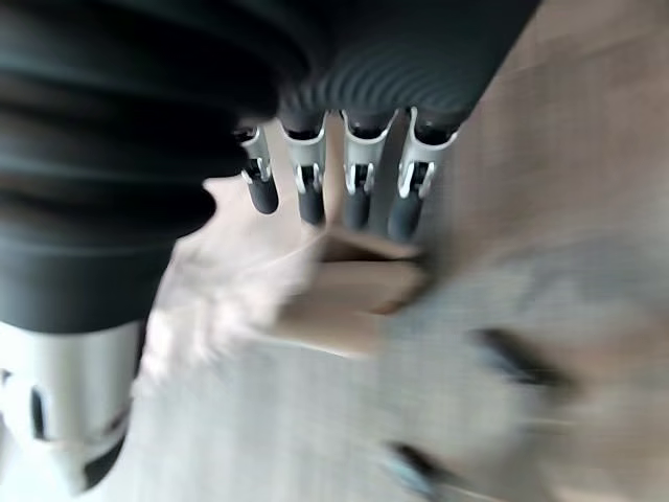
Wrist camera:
Q: In this image, which is closer: the point at (108,387) or the point at (275,72)? Return JSON.
A: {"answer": "point at (275,72)"}
Q: The point at (15,189) from the point at (451,397), distance? Measure in centimeters. Return JSON.
A: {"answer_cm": 77.2}
Q: Is the point at (286,85) or is the point at (451,397) the farther one from the camera? Return JSON.
A: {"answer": "point at (451,397)"}
Q: Is the point at (50,175) more than 13 cm from where the picture was taken? Return JSON.
A: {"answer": false}
